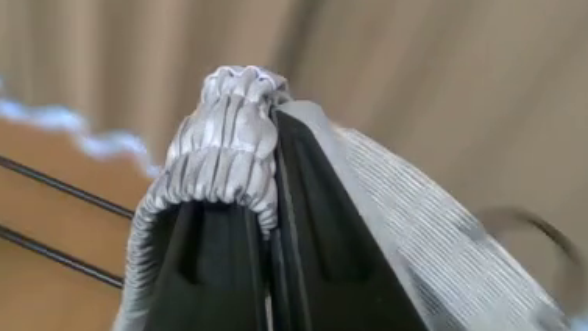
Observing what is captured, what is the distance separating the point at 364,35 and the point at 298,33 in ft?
0.354

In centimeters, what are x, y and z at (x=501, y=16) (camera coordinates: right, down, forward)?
(31.3, -22.9, 81.2)

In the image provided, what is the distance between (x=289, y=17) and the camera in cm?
84.9

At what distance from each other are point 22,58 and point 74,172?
0.887ft

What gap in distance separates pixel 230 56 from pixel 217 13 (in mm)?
92

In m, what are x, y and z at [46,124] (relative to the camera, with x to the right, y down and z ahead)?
(-0.560, -0.093, 1.073)

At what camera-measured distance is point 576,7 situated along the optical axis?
2.608 feet

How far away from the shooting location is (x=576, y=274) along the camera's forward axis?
1.058 meters

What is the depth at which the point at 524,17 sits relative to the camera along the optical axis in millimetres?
812

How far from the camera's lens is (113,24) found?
0.911 meters

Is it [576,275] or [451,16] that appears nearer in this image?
[451,16]

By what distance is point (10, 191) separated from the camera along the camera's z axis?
36.74 inches

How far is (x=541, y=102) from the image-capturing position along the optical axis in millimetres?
913

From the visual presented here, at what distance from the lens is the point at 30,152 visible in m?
1.008

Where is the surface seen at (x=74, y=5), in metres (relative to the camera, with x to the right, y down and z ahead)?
(-0.429, -0.314, 0.927)

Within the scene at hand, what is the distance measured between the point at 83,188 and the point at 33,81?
275 mm

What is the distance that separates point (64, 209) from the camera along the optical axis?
946 millimetres

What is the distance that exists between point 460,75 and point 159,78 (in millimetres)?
565

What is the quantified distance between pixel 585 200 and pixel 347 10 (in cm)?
55.6
